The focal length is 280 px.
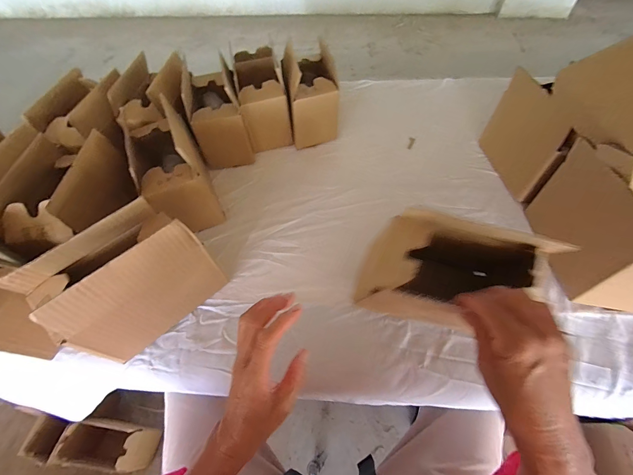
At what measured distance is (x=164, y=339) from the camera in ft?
1.358

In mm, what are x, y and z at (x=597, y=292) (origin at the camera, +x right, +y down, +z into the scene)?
(374, 73, 383)

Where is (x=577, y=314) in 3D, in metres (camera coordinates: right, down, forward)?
(0.379, 0.111, 0.417)

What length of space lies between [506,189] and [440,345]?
1.125 ft

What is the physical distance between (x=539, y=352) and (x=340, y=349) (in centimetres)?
24.0

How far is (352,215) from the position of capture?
1.721ft

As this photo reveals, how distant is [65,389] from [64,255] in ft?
2.106

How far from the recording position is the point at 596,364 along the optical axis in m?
0.383

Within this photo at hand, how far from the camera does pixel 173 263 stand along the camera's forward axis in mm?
340

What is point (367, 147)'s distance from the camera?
63.4cm

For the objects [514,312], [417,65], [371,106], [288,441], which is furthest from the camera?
[417,65]

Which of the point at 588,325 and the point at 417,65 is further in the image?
the point at 417,65

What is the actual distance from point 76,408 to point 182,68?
2.898 ft

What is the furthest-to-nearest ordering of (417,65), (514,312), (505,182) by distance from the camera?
(417,65) → (505,182) → (514,312)

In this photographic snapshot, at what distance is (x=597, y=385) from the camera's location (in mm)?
376

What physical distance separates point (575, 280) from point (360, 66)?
2.554 meters

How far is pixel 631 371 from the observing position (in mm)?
379

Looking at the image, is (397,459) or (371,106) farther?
(371,106)

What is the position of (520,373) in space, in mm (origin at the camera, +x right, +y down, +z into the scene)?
(151, 101, 212)

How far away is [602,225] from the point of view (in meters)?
0.369

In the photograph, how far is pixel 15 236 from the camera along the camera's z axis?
0.369 m

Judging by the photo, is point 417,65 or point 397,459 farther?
point 417,65

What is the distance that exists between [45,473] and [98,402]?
1.127 ft
